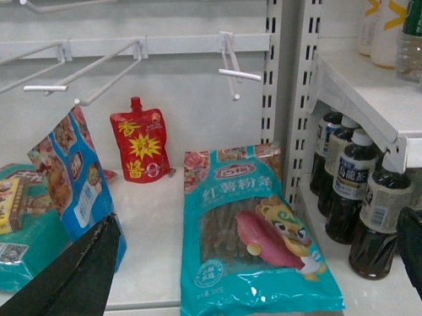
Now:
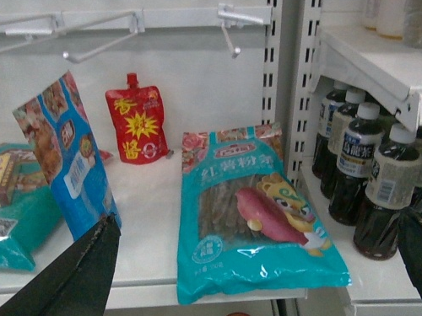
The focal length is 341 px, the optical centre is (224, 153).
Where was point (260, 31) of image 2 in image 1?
[259, 55]
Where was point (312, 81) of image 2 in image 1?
[310, 102]
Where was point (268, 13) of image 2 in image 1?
[267, 39]
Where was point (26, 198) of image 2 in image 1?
[36, 222]
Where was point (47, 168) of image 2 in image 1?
[58, 202]
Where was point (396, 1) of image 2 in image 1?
[388, 34]
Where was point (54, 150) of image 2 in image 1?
[65, 184]
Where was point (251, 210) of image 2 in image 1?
[250, 234]
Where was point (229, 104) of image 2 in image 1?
[229, 124]
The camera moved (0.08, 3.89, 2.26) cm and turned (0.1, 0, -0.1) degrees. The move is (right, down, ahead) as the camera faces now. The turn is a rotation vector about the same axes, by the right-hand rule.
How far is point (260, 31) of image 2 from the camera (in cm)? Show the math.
Same point in image 1: (259, 55)
Lens distortion: small
With the camera's turn undone = (259, 55) rotated by (-0.1, 0, 0.1) degrees = (259, 56)
Parallax in y = 56 - 31 = 25 px
Pixels from centre = 56 - 153 = -97 px
Depth = (focal length * move down - pixels from centre * move ahead) / parallax = (341 * 3.89 - (-97) * 2.26) / 25 = (1326.49 - (-219.22)) / 25 = 1545.71 / 25 = 61.8 cm
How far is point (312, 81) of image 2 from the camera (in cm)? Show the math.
Same point in image 1: (310, 102)
Lens distortion: small
With the camera's turn undone = (310, 102) rotated by (-0.1, 0, 0.1) degrees = (310, 103)
Parallax in y = 103 - 81 = 22 px
Pixels from centre = 103 - 153 = -50 px
Depth = (focal length * move down - pixels from centre * move ahead) / parallax = (341 * 3.89 - (-50) * 2.26) / 22 = (1326.49 - (-113)) / 22 = 1439.49 / 22 = 65.4 cm
